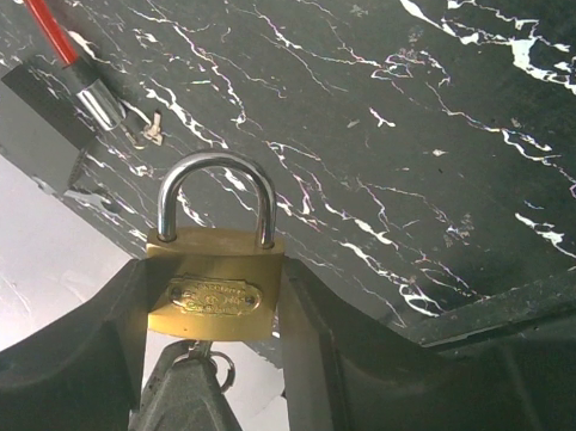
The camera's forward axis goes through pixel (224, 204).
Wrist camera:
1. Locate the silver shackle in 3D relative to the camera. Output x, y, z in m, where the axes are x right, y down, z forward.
[-0.006, -0.011, 0.127]
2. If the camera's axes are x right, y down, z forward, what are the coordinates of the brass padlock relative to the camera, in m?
[-0.003, 0.017, 0.137]
